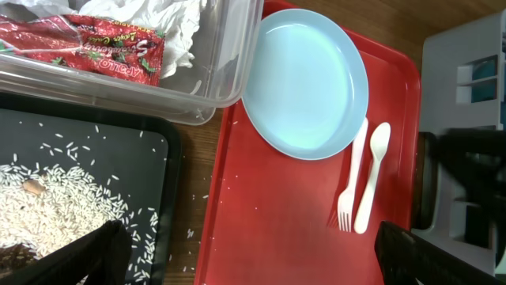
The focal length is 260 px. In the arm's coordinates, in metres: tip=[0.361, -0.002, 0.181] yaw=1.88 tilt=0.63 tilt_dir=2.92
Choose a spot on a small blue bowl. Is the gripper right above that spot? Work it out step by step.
Small blue bowl: pixel (306, 97)
Going straight down, the gripper lands at: (189, 187)
Error right in the image: about 0.143 m
Error up in the image: about 0.111 m
Image right, in the arm's axes = (cos(yaw), sin(yaw)) = (cos(1.88), sin(1.88)) = (-0.304, 0.953)
Image up, in the arm's axes = (-sin(yaw), cos(yaw)) = (-0.953, -0.304)
Move = error right * image right + error up * image up = 0.143 * (-0.304, 0.953) + 0.111 * (-0.953, -0.304) = (-0.149, 0.103) m
Goal = tip + move = (0.361, -0.002) + (-0.149, 0.103) = (0.212, 0.101) m
Distance to move = sqrt((-0.149)^2 + 0.103^2) = 0.181 m
Lined up (within 0.02 m)? 0.181 >= 0.02, so no
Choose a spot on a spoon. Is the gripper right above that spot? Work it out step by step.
Spoon: pixel (380, 138)
Going straight down, the gripper lands at: (189, 187)
Error right in the image: about 0.261 m
Error up in the image: about 0.064 m
Image right, in the arm's axes = (cos(yaw), sin(yaw)) = (cos(1.88), sin(1.88)) = (-0.304, 0.953)
Image up, in the arm's axes = (-sin(yaw), cos(yaw)) = (-0.953, -0.304)
Move = error right * image right + error up * image up = 0.261 * (-0.304, 0.953) + 0.064 * (-0.953, -0.304) = (-0.140, 0.229) m
Goal = tip + move = (0.361, -0.002) + (-0.140, 0.229) = (0.221, 0.227) m
Distance to move = sqrt((-0.140)^2 + 0.229^2) = 0.268 m
Lined up (within 0.02 m)? 0.268 >= 0.02, so no
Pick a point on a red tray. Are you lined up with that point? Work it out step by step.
Red tray: pixel (274, 241)
Going straight down, the gripper lands at: (189, 187)
Error right in the image: about 0.101 m
Error up in the image: about -0.067 m
Image right, in the arm's axes = (cos(yaw), sin(yaw)) = (cos(1.88), sin(1.88)) = (-0.304, 0.953)
Image up, in the arm's axes = (-sin(yaw), cos(yaw)) = (-0.953, -0.304)
Move = error right * image right + error up * image up = 0.101 * (-0.304, 0.953) + (-0.067) * (-0.953, -0.304) = (0.033, 0.117) m
Goal = tip + move = (0.361, -0.002) + (0.033, 0.117) = (0.394, 0.115) m
Distance to move = sqrt(0.033^2 + 0.117^2) = 0.122 m
Lined up (within 0.02 m)? 0.122 >= 0.02, so no
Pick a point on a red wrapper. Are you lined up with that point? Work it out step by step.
Red wrapper: pixel (113, 48)
Going straight down, the gripper lands at: (189, 187)
Error right in the image: about -0.074 m
Error up in the image: about 0.124 m
Image right, in the arm's axes = (cos(yaw), sin(yaw)) = (cos(1.88), sin(1.88)) = (-0.304, 0.953)
Image up, in the arm's axes = (-sin(yaw), cos(yaw)) = (-0.953, -0.304)
Move = error right * image right + error up * image up = -0.074 * (-0.304, 0.953) + 0.124 * (-0.953, -0.304) = (-0.096, -0.108) m
Goal = tip + move = (0.361, -0.002) + (-0.096, -0.108) = (0.265, -0.110) m
Distance to move = sqrt((-0.096)^2 + (-0.108)^2) = 0.144 m
Lined up (within 0.02 m)? 0.144 >= 0.02, so no
